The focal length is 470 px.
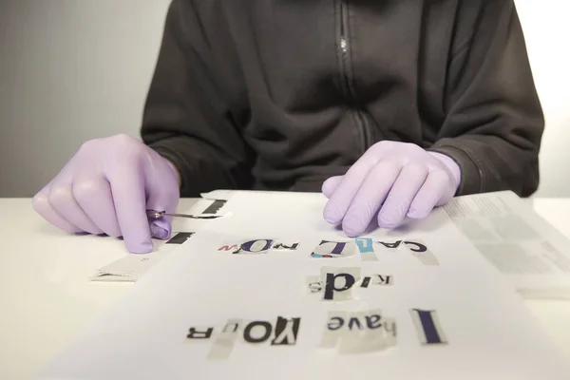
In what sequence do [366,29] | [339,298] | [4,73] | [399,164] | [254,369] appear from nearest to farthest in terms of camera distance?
[254,369] → [339,298] → [399,164] → [366,29] → [4,73]

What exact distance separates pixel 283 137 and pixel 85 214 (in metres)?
0.34

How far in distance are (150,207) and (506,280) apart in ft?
1.00

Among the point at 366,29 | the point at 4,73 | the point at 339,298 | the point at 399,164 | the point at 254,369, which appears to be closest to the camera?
the point at 254,369

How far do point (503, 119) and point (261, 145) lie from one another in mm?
337

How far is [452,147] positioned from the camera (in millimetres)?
548

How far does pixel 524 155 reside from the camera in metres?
0.63

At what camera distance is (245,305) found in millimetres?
273

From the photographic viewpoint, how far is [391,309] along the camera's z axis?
0.26 metres

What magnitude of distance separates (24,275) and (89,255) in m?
0.05

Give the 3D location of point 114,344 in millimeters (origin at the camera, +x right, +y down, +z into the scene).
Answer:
(-86, 78, 238)

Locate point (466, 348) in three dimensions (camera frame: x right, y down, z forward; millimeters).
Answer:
(87, 75, 225)

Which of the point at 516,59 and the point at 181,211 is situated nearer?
the point at 181,211

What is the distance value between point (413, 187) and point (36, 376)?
1.02 feet

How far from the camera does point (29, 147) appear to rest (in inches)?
40.4

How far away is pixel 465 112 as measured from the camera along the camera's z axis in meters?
0.64

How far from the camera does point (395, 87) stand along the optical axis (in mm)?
638

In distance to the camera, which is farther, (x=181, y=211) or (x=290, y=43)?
(x=290, y=43)

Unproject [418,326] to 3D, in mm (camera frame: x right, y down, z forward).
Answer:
(70, 71, 246)

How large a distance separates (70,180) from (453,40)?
0.52 meters

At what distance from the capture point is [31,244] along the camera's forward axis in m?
0.43

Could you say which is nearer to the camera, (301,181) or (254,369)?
(254,369)

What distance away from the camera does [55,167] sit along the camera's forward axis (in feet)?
3.38
